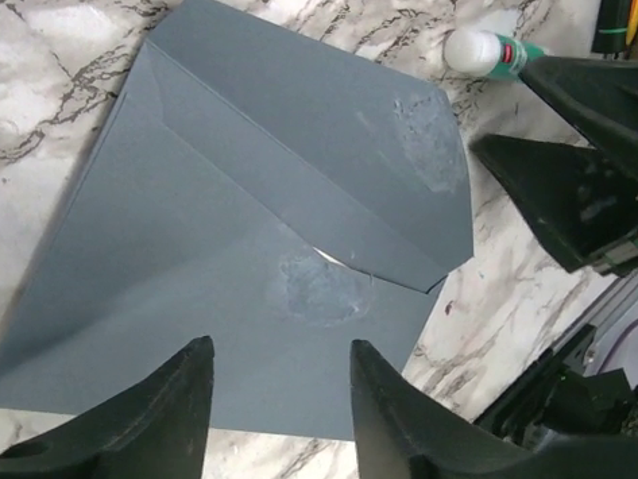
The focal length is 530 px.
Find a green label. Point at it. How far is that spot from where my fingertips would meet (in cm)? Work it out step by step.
Where the fingertips would meet: at (281, 351), depth: about 14.9 cm
Green label: at (518, 51), depth: about 25.3 cm
Forward = object depth - fingertip depth = 25.3 - 14.9 = 10.4 cm
Right of the fingertips: about 11.0 cm
Down from the fingertips: about -13.1 cm
Distance = sqrt(forward^2 + right^2 + down^2) = sqrt(10.4^2 + 11.0^2 + (-13.1)^2) = 20.0 cm
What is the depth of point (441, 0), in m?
0.224
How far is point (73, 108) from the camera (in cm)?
13.8
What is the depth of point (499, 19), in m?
0.259
